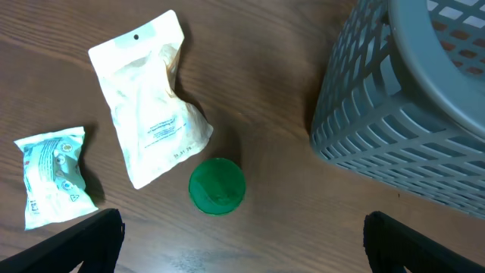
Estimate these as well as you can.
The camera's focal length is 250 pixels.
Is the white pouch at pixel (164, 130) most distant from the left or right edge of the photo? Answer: Right
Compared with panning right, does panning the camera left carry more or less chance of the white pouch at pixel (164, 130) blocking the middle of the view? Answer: More
